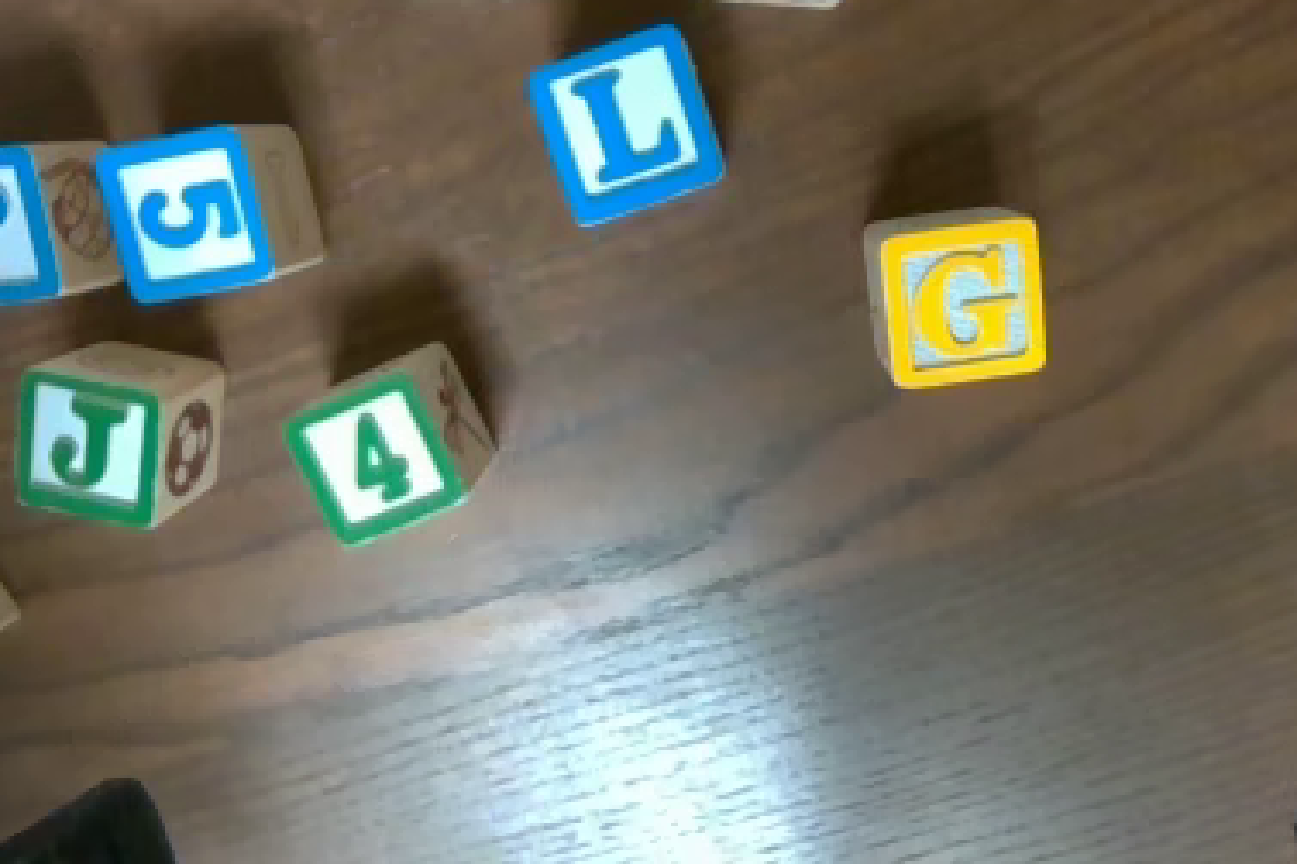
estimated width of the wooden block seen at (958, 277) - 0.033 m.
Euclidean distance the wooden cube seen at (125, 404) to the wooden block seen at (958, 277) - 0.169 m.
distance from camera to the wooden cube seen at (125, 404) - 0.227 m.
